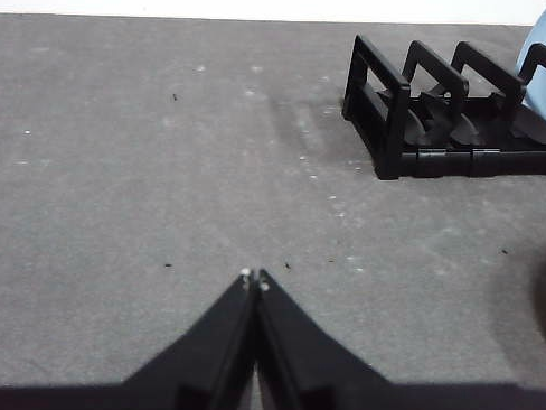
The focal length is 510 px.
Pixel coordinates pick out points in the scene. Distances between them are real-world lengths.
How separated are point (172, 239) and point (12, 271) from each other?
0.301ft

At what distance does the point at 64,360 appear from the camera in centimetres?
24.2

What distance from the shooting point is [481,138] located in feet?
1.367

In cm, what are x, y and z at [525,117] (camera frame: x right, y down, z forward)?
(22.5, -7.9, 46.2)

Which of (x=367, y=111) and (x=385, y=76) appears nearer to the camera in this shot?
(x=385, y=76)

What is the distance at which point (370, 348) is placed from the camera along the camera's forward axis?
10.48 inches

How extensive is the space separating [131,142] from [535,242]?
30.7 cm

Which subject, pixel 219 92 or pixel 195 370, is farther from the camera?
pixel 219 92

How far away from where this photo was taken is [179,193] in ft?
1.178

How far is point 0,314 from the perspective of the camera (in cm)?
26.0

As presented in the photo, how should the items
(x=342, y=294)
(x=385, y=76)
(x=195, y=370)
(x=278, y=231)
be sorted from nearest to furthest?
(x=195, y=370), (x=342, y=294), (x=278, y=231), (x=385, y=76)

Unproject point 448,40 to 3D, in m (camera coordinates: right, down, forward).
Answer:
(0.243, -0.229, 0.711)

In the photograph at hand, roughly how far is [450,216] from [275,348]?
302 millimetres

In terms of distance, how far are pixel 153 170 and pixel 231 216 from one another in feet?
0.257

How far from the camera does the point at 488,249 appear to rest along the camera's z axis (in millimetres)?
340

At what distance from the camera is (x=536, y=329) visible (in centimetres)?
28.8

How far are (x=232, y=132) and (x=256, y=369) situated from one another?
0.332 m

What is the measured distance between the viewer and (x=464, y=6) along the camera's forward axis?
2.562ft

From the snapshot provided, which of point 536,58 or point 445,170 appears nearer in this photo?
point 445,170

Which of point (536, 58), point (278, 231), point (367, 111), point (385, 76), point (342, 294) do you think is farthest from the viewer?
point (536, 58)

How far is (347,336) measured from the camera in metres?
0.271

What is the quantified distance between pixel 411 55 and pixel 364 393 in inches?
17.49

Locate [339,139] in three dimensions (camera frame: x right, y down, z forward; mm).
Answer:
(58, -58, 446)
